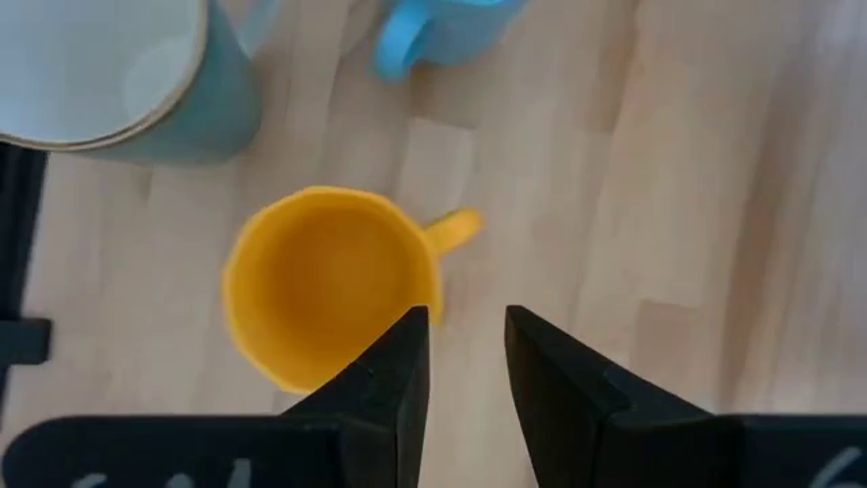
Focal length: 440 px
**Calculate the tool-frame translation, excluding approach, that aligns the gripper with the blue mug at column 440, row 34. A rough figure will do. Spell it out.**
Left one centimetre / up eight centimetres.

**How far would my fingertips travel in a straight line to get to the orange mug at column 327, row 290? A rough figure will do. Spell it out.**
Eighteen centimetres.

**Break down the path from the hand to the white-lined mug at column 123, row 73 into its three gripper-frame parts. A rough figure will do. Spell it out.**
Left eleven centimetres / up six centimetres / forward six centimetres.

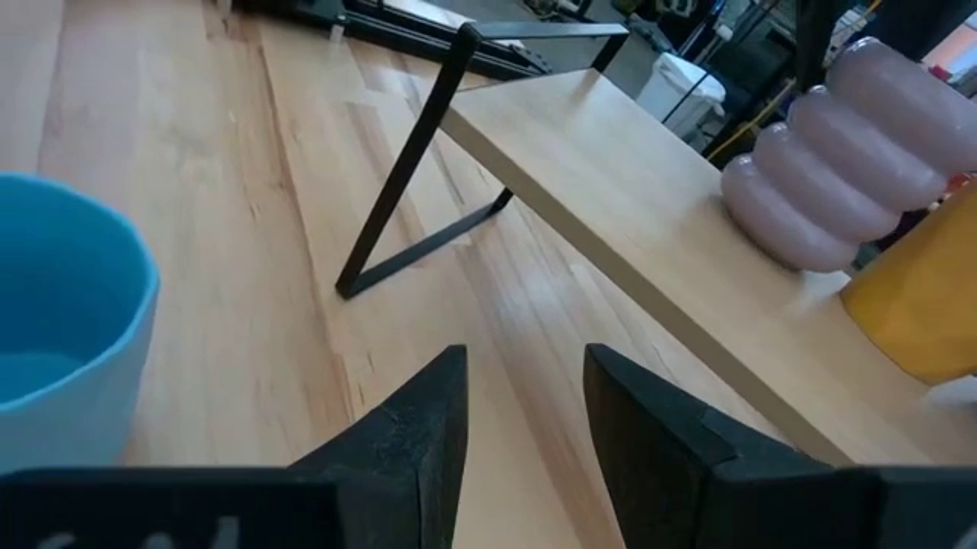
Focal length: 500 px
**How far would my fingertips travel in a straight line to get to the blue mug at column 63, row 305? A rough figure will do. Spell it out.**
Twenty centimetres.

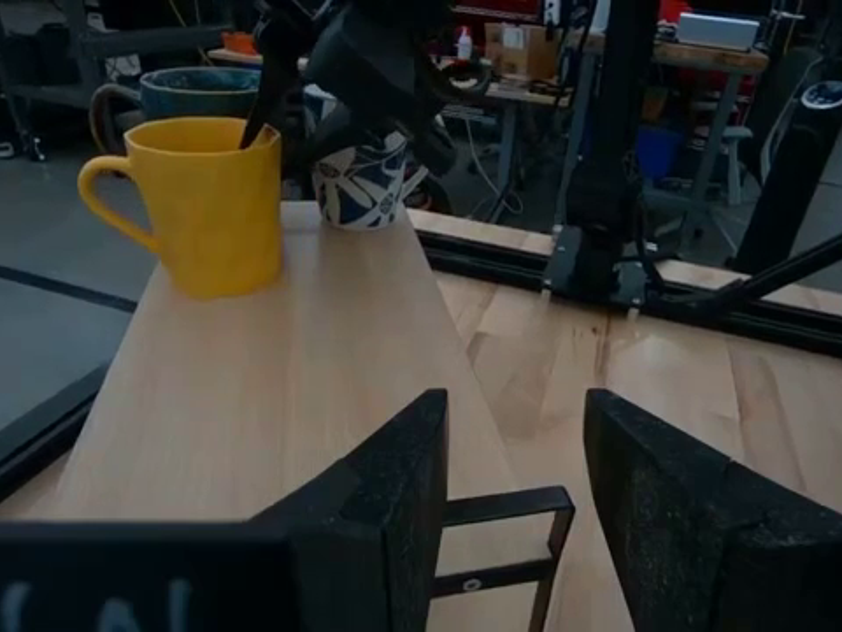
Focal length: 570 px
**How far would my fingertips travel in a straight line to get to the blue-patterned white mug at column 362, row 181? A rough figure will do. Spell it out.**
Thirty-eight centimetres.

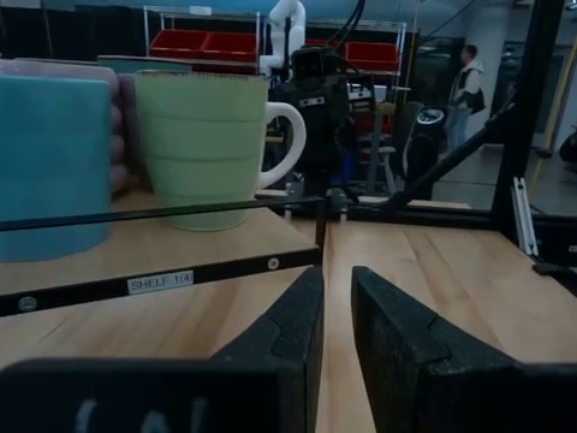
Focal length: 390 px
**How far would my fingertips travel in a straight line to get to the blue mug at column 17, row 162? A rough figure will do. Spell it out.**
Nineteen centimetres.

